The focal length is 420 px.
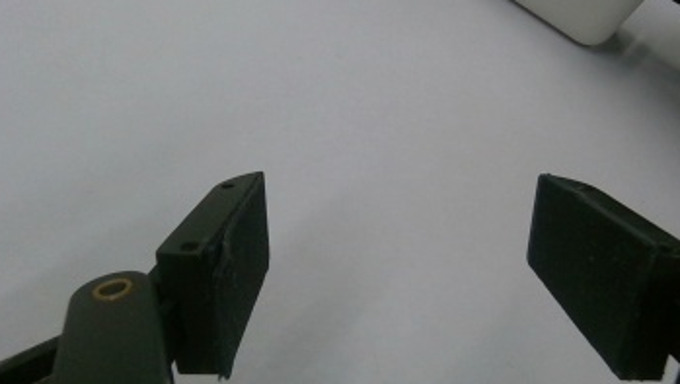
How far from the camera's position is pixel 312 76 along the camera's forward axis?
0.239m

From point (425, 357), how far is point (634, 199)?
0.175 meters

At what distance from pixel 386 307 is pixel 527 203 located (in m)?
0.104

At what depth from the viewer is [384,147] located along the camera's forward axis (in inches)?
8.67

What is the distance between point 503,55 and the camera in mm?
299

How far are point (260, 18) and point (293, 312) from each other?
0.181 metres

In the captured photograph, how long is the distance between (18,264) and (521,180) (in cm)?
22.9

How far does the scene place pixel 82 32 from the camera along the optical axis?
0.218 metres

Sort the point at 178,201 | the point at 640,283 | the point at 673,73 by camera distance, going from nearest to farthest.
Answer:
the point at 640,283
the point at 178,201
the point at 673,73

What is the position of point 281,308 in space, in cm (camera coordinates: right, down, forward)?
(-2.2, 4.4, 16.0)

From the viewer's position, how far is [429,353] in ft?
0.533

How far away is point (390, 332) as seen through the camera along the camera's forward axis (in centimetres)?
16.4

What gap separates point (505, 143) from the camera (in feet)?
0.805

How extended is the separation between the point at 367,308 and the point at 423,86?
0.148 meters

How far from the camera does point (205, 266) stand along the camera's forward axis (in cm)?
6.9

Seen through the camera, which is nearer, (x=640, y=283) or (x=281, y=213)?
(x=640, y=283)

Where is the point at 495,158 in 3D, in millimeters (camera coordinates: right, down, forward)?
(88, -19, 235)

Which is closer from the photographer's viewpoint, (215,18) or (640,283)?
(640,283)

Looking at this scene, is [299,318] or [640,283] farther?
[299,318]

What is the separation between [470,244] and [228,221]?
14.5 cm

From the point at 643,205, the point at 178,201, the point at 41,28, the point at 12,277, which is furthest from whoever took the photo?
the point at 643,205

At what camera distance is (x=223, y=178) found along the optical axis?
7.36 inches

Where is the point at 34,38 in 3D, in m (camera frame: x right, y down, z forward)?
(-0.147, -0.074, 0.208)
